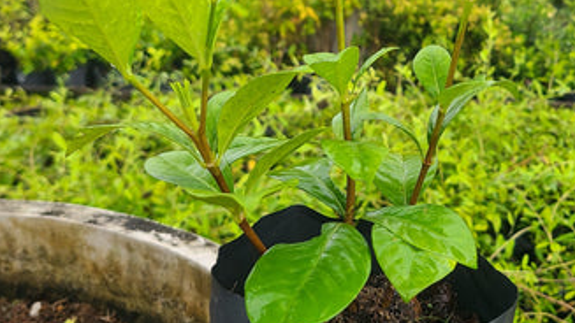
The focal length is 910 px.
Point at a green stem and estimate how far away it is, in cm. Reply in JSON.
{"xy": [340, 48], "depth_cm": 49.4}
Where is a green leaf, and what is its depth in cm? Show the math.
Position in the image: (306, 281)
Endpoints: (250, 322), (364, 241)
Span in the image = sqrt((364 - 250)^2 + (322 - 241)^2) = 140 px
True span: about 6.9 cm
Depth = focal length * true span / span in the image = 910 * 6.9 / 140 = 44.9 cm
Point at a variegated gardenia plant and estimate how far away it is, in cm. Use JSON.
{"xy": [238, 109], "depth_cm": 47.2}
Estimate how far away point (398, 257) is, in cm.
44.9
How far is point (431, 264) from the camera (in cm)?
44.7
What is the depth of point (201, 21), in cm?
44.4
